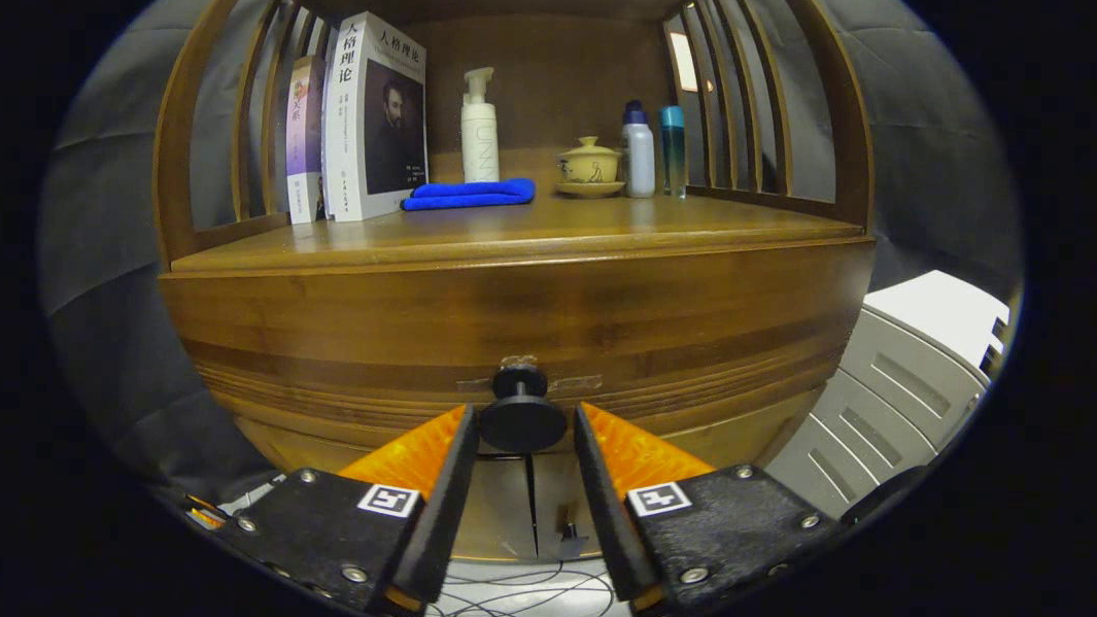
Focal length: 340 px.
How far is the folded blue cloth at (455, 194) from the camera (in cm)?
36.9
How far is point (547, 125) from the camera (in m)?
0.459
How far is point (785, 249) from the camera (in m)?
0.157
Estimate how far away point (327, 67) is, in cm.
27.2
